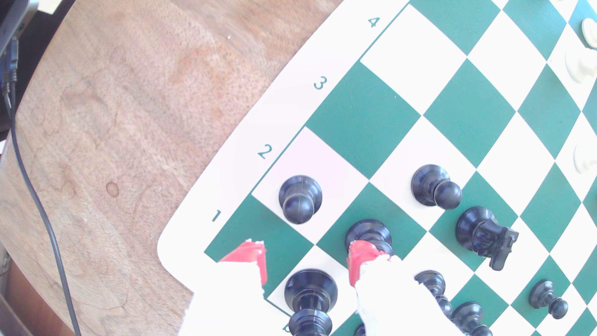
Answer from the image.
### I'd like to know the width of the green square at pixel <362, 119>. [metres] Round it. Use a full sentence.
A grasp on the green square at pixel <362, 119> requires a jaw opening of about 0.04 m.

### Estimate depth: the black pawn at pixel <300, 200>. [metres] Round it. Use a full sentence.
The camera is separated from the black pawn at pixel <300, 200> by 0.14 m.

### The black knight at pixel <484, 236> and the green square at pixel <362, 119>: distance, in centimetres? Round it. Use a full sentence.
Between the black knight at pixel <484, 236> and the green square at pixel <362, 119>, the distance is 8 cm.

